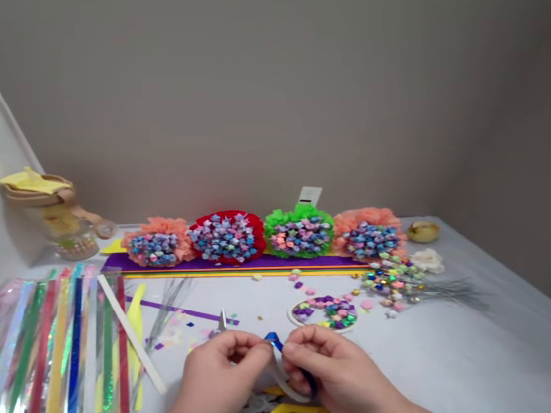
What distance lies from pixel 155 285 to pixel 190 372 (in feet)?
0.790

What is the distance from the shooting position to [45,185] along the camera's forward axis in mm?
438

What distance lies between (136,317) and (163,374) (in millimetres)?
110

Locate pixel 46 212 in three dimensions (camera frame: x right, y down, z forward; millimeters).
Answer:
(-349, 11, 453)

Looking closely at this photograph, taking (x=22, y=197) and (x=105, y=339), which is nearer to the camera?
(x=105, y=339)

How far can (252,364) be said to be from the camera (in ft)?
0.825

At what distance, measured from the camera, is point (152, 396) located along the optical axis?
11.08 inches

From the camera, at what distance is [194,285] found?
0.457 metres

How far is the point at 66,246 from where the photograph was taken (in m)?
0.485

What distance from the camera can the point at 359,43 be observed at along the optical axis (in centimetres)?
105.0

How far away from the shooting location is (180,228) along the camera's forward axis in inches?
19.42

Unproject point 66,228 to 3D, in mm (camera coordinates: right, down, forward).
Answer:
(-346, 47, 489)

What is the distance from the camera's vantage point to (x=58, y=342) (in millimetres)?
315

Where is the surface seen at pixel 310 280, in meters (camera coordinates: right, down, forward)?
(0.056, 0.155, 0.479)

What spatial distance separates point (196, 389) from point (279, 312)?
0.203m

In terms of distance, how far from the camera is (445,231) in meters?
0.674

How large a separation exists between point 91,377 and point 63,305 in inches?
5.17

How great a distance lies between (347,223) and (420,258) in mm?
142

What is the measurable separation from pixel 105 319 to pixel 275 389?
0.797 feet

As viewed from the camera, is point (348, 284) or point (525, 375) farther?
point (348, 284)
